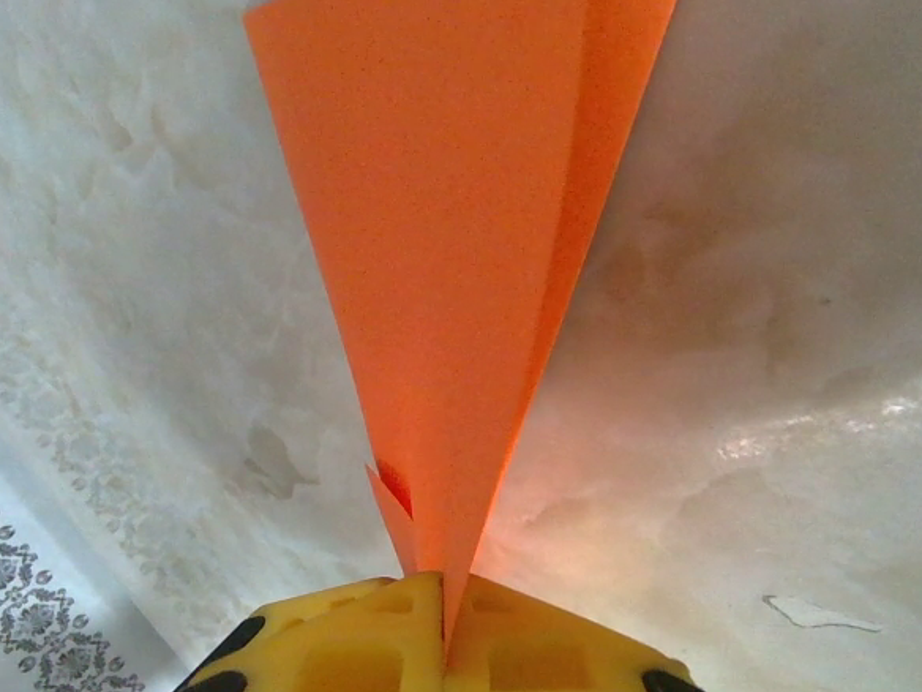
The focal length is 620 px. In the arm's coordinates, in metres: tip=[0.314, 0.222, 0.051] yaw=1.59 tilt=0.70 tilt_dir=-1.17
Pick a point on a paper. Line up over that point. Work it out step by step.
Paper: at (455, 117)
Going straight down, the gripper lands at: (573, 444)
Gap right in the picture ≈ -0.025 m
Gap up in the picture ≈ 0.056 m
Picture right, in the arm's axes = (cos(yaw), sin(yaw)) = (cos(1.59), sin(1.59)) = (-0.019, 1.000)
Picture up, in the arm's axes = (-sin(yaw), cos(yaw)) = (-1.000, -0.019)
Move = gap right · picture right + gap up · picture up = -0.025 · (-0.019, 1.000) + 0.056 · (-1.000, -0.019) = (-0.056, -0.026) m
New position = tip + move = (0.314, 0.222) + (-0.056, -0.026) = (0.258, 0.196) m
Distance to move = √((-0.056)² + (-0.026)²) = 0.062 m
Lined up to begin with (within 0.02 m)? 0.062 ≥ 0.02, so no
